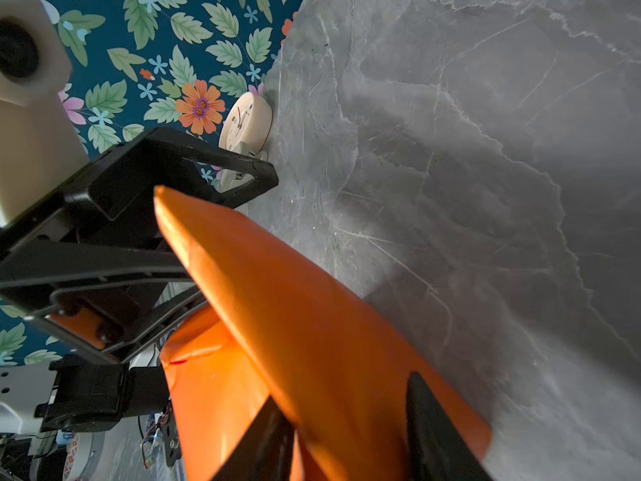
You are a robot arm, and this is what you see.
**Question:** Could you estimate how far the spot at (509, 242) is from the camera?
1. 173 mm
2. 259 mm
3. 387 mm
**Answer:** 1. 173 mm

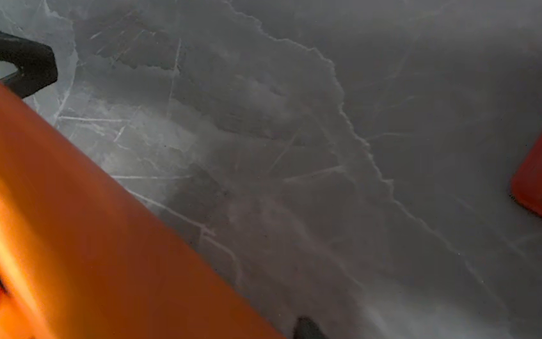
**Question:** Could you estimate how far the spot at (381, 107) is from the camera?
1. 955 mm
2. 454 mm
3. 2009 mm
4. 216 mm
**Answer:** 4. 216 mm

